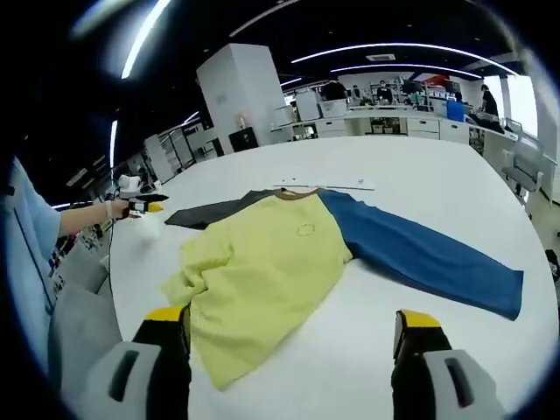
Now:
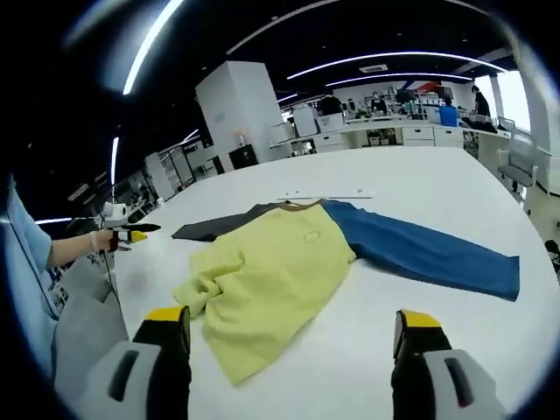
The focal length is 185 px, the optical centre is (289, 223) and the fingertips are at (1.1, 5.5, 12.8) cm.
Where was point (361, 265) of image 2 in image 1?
[357, 266]
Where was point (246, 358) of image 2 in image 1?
[230, 361]
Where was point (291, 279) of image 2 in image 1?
[281, 277]
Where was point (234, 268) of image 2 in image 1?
[224, 261]
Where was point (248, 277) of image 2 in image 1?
[235, 273]
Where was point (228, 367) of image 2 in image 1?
[213, 369]
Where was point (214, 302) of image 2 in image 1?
[199, 299]
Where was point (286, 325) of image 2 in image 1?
[273, 328]
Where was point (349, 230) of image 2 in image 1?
[346, 225]
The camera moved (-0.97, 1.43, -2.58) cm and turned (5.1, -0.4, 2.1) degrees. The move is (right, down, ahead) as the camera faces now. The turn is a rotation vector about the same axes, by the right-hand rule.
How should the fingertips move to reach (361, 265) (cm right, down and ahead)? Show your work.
In image 1: (357, 266)
Lens distortion: small
With the camera's turn undone = (357, 266) rotated by (-5.1, 0.4, -2.1) degrees = (362, 281)
Disparity in y = 281 − 265 = 16 px
Pixels from centre = 281 − 223 = 58 px
Depth = (focal length × move down − pixels from centre × move ahead) / disparity = (185 × 1.43 − 58 × (-2.58)) / 16 = (264.55 − (-149.64)) / 16 = 414.19 / 16 = 25.9 cm
Right of the camera ≈ 10.8 cm
Down from the camera ≈ 6.3 cm
Offset = (right, down, depth) − fingertips = (10.8, 6.3, 25.9) − (1.1, 5.5, 12.8) = (9.7, 0.8, 13.1) cm
Would closing now pinch that exact spot? no
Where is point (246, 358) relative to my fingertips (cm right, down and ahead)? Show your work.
In image 1: (230, 361)
Lens distortion: too large to triangulate
Depth by eye ≈ 17.3 cm
Right of the camera ≈ -5.2 cm
Down from the camera ≈ 16.2 cm
Offset = (right, down, depth) − fingertips = (-5.2, 16.2, 17.3) − (1.1, 5.5, 12.8) = (-6.3, 10.7, 4.5) cm
Would closing now pinch that exact spot? no
